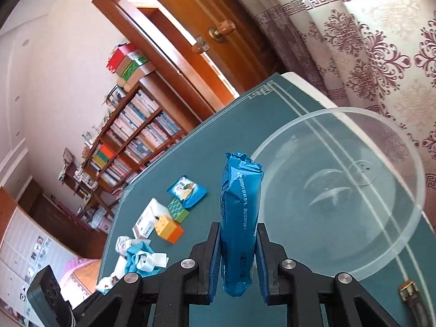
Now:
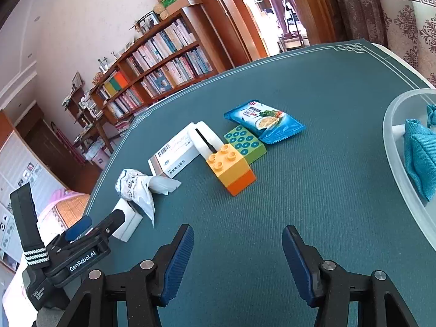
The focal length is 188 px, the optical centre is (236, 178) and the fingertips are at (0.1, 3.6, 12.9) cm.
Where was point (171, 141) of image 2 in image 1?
[143, 213]
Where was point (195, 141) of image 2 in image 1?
[154, 211]
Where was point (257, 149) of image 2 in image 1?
[182, 212]
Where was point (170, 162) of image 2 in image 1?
[143, 228]
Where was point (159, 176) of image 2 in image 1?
[139, 239]
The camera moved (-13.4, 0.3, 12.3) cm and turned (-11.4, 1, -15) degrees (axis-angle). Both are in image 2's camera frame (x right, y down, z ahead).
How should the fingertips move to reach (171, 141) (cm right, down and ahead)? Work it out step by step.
Match in image 1: (143, 213)
Lens distortion: too large to triangulate
Depth ≈ 29.6 cm
Right of the camera ≈ -10.9 cm
Down from the camera ≈ -6.3 cm
Offset = (right, down, depth) - fingertips = (-10.9, -6.3, 29.6) - (0.1, 3.6, 12.9) = (-11.0, -9.9, 16.7) cm
Between the fingers? no
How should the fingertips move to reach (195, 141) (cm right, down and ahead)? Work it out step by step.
Match in image 1: (154, 211)
Lens distortion: too large to triangulate
Depth ≈ 21.3 cm
Right of the camera ≈ -4.8 cm
Down from the camera ≈ -4.4 cm
Offset = (right, down, depth) - fingertips = (-4.8, -4.4, 21.3) - (0.1, 3.6, 12.9) = (-4.9, -8.0, 8.4) cm
Between the fingers? no
